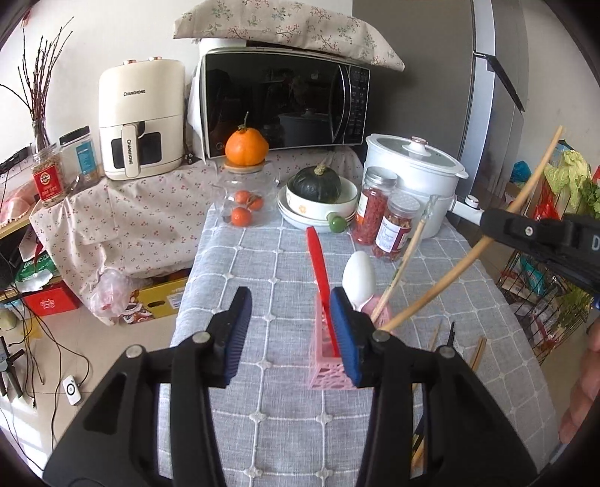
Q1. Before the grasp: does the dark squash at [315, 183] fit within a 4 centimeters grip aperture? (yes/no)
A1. No.

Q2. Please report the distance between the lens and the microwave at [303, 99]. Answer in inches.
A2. Estimated at 19.1 inches.

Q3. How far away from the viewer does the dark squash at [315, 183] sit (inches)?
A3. The dark squash at [315, 183] sits about 17.0 inches away.

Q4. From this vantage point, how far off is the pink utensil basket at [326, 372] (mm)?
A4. Around 183 millimeters.

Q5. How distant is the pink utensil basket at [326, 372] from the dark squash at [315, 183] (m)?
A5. That's roughly 0.336 meters.

